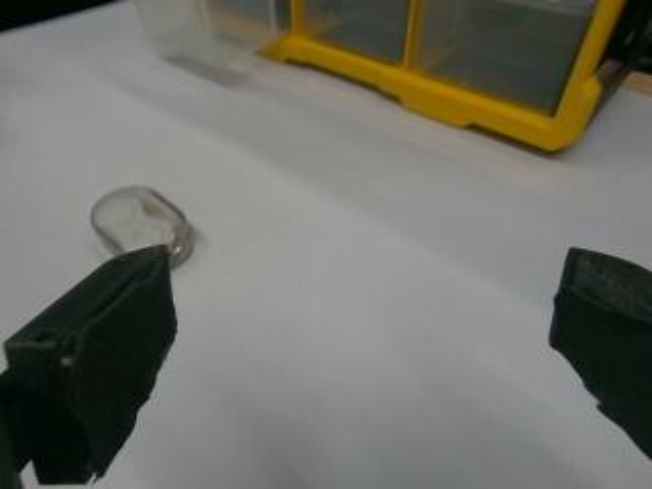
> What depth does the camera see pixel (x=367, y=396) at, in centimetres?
I'd say 19.0 cm.
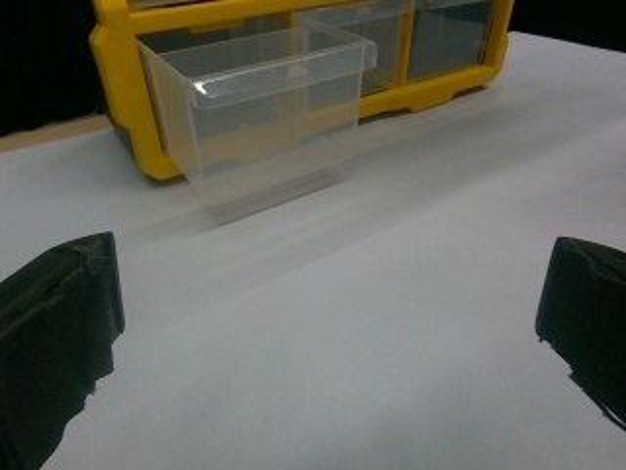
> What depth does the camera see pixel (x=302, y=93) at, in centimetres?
I'd say 25.6 cm.
